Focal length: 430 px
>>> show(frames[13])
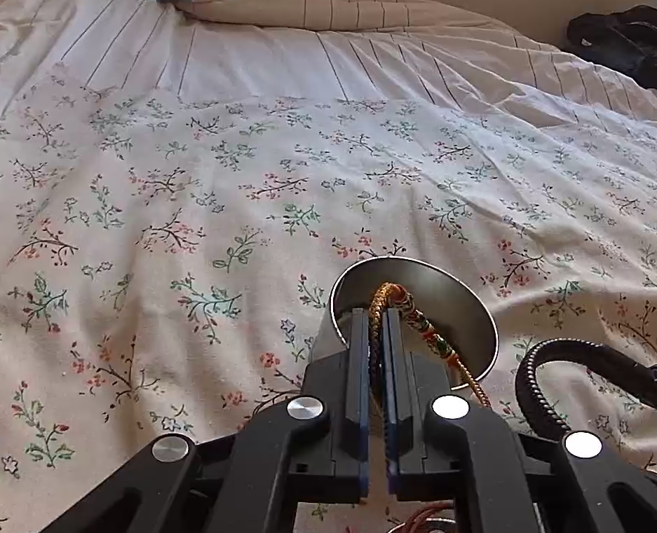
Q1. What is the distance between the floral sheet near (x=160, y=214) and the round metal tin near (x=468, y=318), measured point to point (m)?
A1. 0.246

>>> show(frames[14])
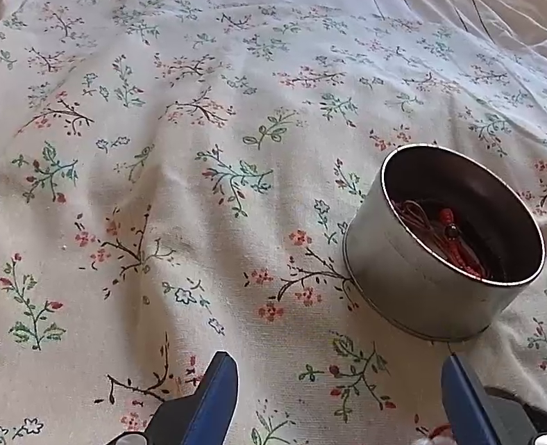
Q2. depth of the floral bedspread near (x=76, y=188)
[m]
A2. 0.241

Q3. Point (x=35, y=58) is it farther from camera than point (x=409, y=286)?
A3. Yes.

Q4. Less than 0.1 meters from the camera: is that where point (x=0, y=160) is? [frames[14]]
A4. No.

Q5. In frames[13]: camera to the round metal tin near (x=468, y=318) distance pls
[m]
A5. 0.257

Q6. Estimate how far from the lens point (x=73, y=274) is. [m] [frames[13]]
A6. 0.269

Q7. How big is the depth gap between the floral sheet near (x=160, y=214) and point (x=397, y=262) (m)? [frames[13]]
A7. 0.062

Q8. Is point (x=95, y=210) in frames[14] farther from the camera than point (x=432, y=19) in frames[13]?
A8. No.

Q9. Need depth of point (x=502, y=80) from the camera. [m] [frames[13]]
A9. 0.652

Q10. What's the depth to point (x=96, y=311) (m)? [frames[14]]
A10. 0.194

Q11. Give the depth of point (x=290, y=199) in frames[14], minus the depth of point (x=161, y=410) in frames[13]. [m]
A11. 0.038

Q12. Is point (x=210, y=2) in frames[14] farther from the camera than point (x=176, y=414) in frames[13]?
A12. Yes.

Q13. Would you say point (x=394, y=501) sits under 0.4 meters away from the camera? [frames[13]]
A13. Yes.

